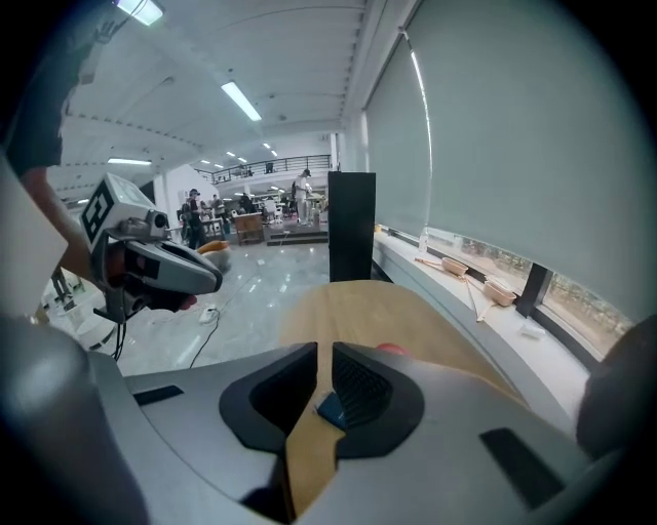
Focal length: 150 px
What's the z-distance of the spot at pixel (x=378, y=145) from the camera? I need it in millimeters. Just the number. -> 1874
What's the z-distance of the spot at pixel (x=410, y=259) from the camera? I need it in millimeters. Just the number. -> 1091
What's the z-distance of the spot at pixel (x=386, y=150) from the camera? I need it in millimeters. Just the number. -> 1648
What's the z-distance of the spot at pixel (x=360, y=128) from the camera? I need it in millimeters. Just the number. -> 2305
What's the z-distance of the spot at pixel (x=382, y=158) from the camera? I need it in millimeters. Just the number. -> 1828
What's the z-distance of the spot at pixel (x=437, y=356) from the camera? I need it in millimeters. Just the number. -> 289
